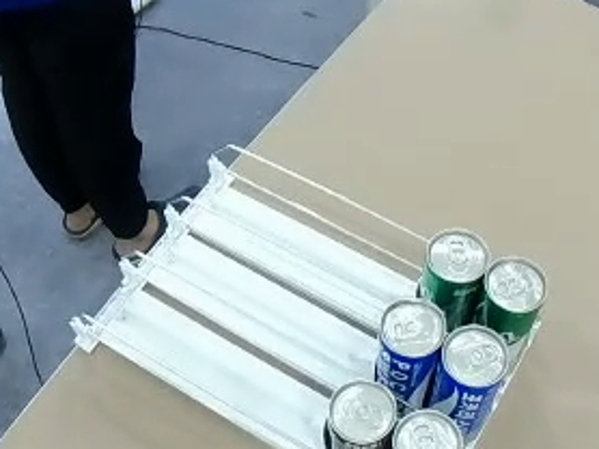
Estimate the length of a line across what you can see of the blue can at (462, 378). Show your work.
Real span: about 4.7 cm
Edges: (438, 373), (499, 388)
Apparent span = sqrt((499 - 438)^2 + (388 - 373)^2) = 63 px
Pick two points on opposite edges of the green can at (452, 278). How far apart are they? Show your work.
Real span: about 4.8 cm
Edges: (423, 273), (482, 284)
Apparent span = sqrt((482 - 423)^2 + (284 - 273)^2) = 60 px
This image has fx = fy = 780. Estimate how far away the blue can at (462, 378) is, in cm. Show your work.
Distance from the camera = focal length * real span / apparent span = 780 * 4.7 / 63 = 58.2 cm
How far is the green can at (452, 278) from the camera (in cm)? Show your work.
Distance from the camera = focal length * real span / apparent span = 780 * 4.8 / 60 = 62.4 cm
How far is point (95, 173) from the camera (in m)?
1.49
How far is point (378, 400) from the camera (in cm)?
58.0
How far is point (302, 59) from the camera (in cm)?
219.3
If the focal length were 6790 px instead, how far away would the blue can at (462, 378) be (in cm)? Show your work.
Distance from the camera = focal length * real span / apparent span = 6790 * 4.7 / 63 = 506.6 cm
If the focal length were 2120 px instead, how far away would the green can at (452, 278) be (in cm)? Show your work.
Distance from the camera = focal length * real span / apparent span = 2120 * 4.8 / 60 = 169.6 cm
